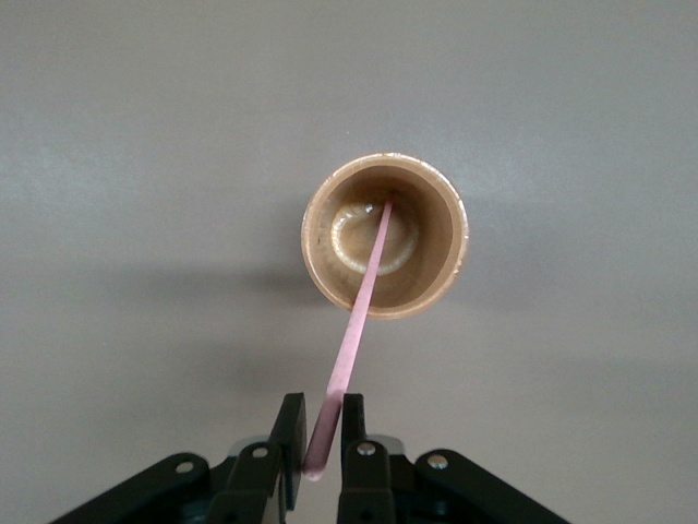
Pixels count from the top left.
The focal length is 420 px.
[request] Quick sanity check: the chopstick at (354, 333) more than 10 centimeters out from the camera? Answer in JSON.
[reply] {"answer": true}
[request] how far away is the spot at (611, 449) from the camera in this shot
Report lengths in cm. Answer in JSON.
[reply] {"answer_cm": 33.8}
[request] Looking at this photo, what's the depth of the spot at (677, 271)? Report lengths in cm. Answer in JSON.
[reply] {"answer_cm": 32.6}
[request] the depth at the spot at (147, 340)? Report lengths in cm. Answer in JSON.
[reply] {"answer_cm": 33.9}
[request] Compute the depth of the spot at (395, 180) in camera coordinates. Report lengths in cm. Answer in JSON.
[reply] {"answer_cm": 24.4}
[request] Give me the direct distance from the chopstick at (354, 333) to the spot at (677, 271). Report lengths in cm. Answer in JSON.
[reply] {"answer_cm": 29.0}
[request] Guess how far the spot at (602, 271) is from the lens. Report lengths in cm. Answer in JSON.
[reply] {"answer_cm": 32.7}
